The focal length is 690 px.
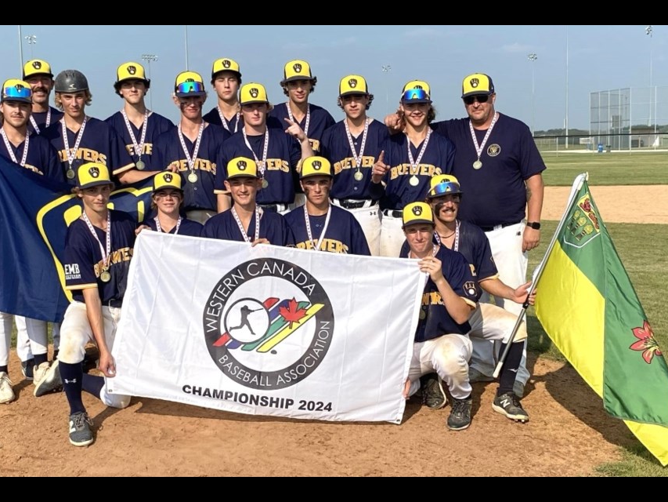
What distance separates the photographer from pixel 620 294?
5.27 meters

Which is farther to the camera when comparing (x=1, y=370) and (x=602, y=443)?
(x=1, y=370)

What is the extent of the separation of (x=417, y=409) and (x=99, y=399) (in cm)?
287

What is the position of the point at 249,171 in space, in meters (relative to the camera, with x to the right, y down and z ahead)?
(-0.71, -0.67, 5.82)

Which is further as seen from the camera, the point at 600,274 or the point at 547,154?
the point at 547,154

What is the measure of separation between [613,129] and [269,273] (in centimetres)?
7313

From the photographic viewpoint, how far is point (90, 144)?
6705 millimetres

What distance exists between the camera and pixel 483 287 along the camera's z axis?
6089 mm

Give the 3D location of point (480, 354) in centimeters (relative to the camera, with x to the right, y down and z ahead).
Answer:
(147, 103, 698)

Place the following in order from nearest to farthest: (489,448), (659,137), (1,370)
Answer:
(489,448) < (1,370) < (659,137)

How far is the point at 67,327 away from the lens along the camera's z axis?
18.5 feet

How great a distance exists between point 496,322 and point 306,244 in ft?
6.19

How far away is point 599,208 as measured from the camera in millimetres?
20613

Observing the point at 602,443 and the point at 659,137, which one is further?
the point at 659,137

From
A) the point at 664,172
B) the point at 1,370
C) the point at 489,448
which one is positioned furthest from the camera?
the point at 664,172

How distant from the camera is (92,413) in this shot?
5940 mm

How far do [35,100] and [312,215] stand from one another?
3.39 meters

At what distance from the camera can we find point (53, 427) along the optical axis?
5605 mm

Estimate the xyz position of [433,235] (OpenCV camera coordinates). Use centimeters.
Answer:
(87, -13, 606)

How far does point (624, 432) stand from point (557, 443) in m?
0.64

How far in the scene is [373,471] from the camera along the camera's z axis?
4.77 metres

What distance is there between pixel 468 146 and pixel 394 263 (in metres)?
1.74

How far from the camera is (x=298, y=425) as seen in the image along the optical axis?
5.61m
